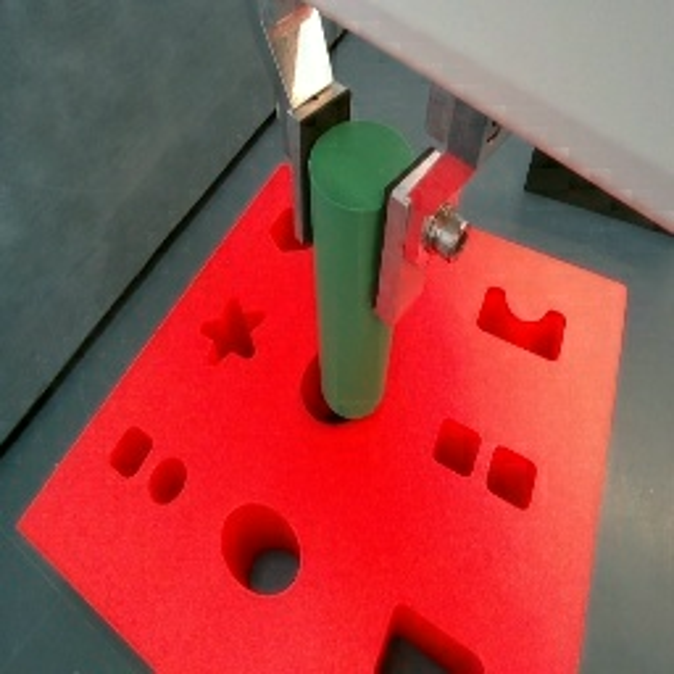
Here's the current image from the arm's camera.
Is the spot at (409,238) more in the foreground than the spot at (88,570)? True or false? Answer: true
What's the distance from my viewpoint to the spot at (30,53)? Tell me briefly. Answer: Maybe 11.5 inches.
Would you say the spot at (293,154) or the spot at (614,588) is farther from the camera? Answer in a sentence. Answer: The spot at (614,588) is more distant.
